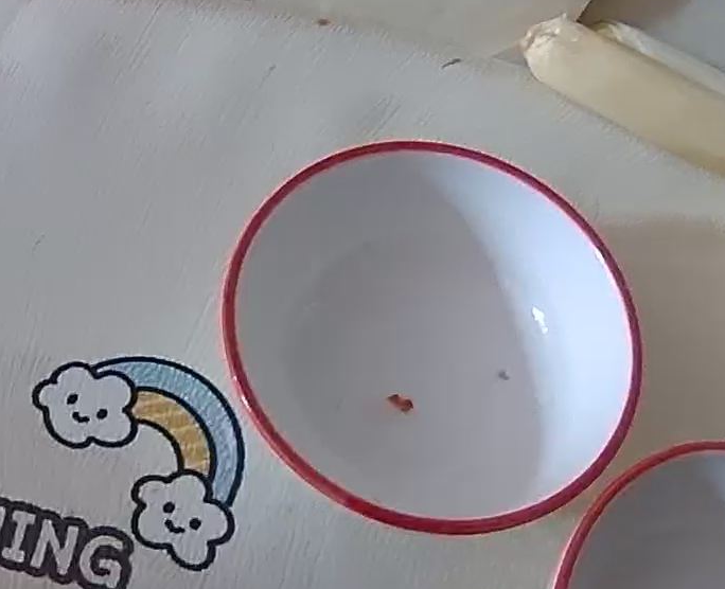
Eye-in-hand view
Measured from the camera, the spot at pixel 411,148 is 0.18 metres away.
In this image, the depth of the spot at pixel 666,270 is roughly 0.22 metres.
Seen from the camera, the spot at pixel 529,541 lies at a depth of 0.18 metres.
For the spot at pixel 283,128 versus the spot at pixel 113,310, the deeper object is the spot at pixel 283,128.
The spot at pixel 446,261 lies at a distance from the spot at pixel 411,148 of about 0.03 metres.
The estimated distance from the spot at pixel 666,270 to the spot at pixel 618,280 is 0.06 metres.
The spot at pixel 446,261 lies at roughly 0.20 metres from the camera.
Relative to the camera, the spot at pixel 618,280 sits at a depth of 0.17 metres.
